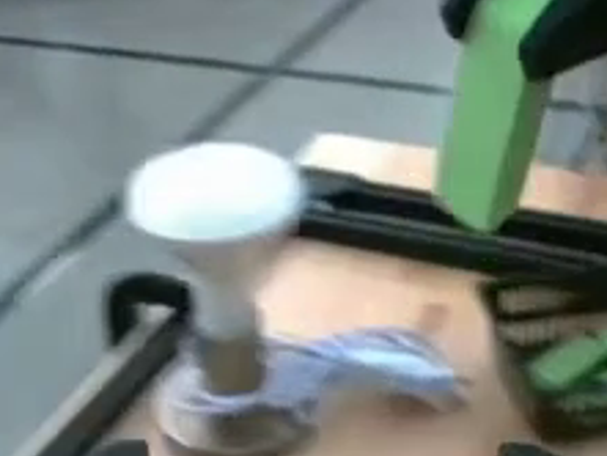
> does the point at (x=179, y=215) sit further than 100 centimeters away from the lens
nope
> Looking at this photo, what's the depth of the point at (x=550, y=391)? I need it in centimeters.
52.8 centimeters
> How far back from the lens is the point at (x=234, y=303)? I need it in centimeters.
49.3 centimeters
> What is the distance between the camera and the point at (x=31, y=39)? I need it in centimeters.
376.1 centimeters
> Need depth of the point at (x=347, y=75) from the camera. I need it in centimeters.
324.9 centimeters
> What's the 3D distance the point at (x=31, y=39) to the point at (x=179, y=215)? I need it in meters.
3.568 meters
